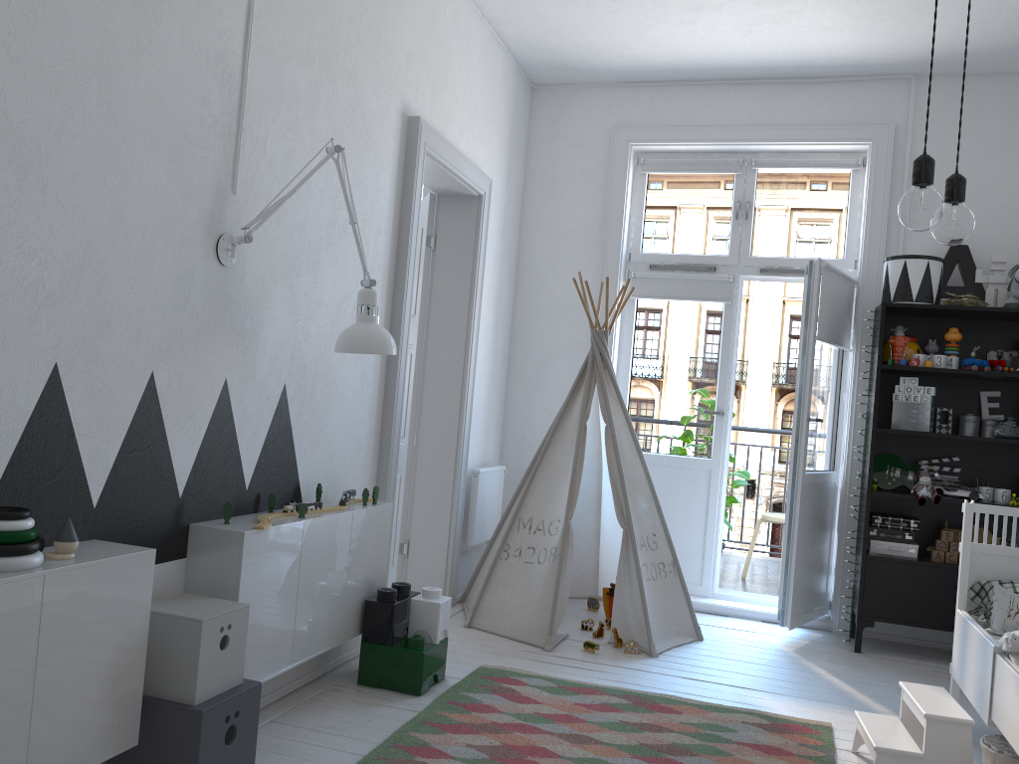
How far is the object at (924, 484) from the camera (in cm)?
413.4
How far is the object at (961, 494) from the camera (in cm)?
420.0
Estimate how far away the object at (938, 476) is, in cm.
436.3
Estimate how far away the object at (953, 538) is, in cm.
428.5
